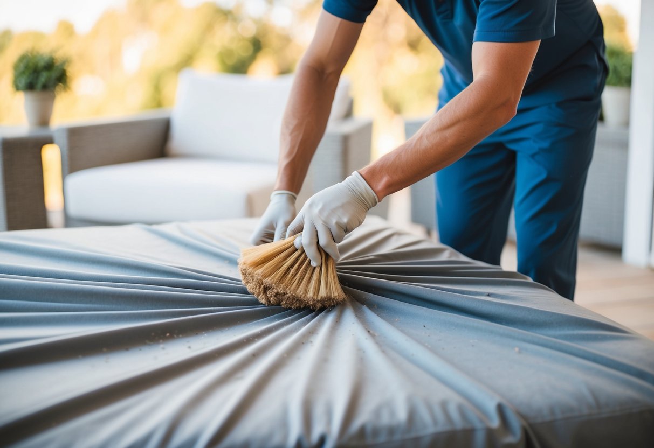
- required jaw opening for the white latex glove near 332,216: 0.1 m
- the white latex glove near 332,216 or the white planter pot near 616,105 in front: The white latex glove
